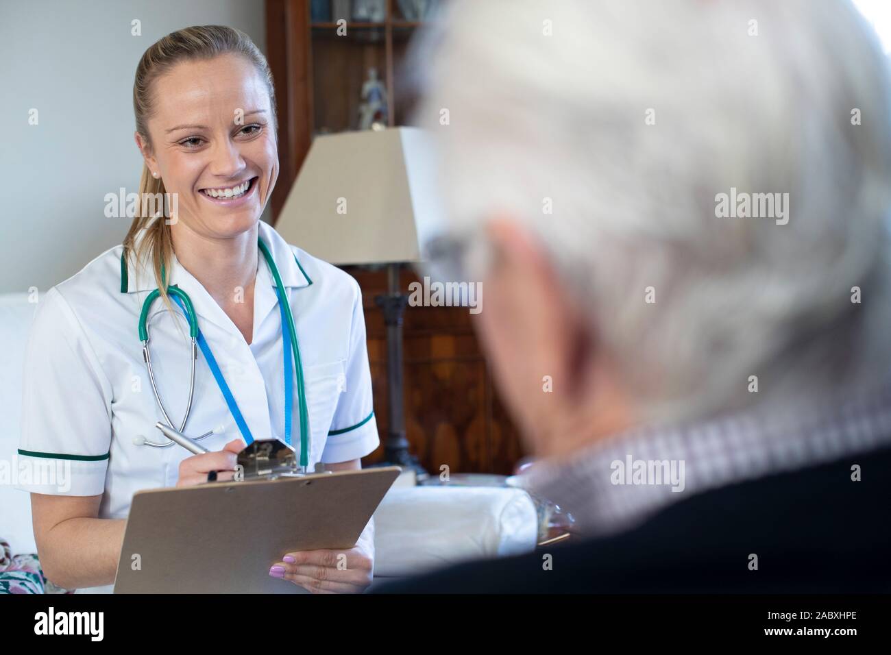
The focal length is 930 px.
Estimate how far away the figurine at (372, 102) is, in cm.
250.0
